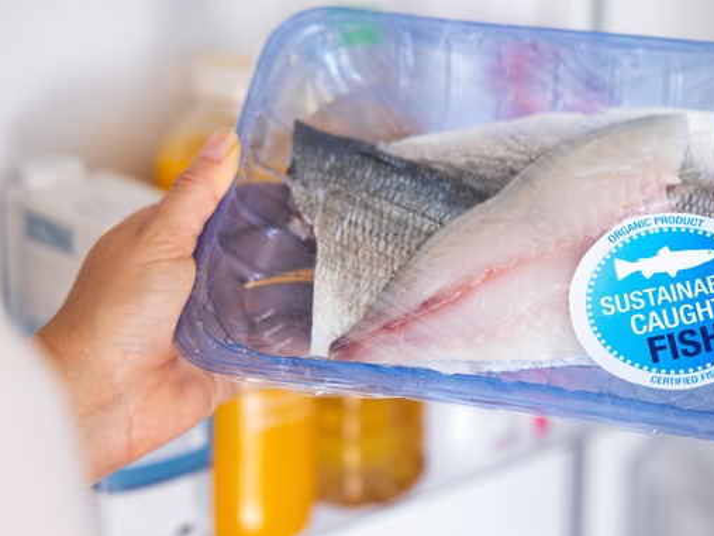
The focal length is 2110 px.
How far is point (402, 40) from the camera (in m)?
0.985
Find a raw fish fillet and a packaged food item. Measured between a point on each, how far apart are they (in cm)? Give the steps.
Raw fish fillet: at (520, 257), depth: about 86.2 cm
Packaged food item: at (538, 223), depth: about 86.6 cm
Offset across the image: about 1.6 cm
Depth offset = 86.6 - 86.2 = 0.4 cm
Distance = sqrt(offset across the image^2 + depth offset^2) = sqrt(1.6^2 + 0.4^2) = 1.6 cm
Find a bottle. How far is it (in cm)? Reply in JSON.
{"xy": [204, 112], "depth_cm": 107.9}
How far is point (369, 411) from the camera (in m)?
1.145
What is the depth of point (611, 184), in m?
0.869
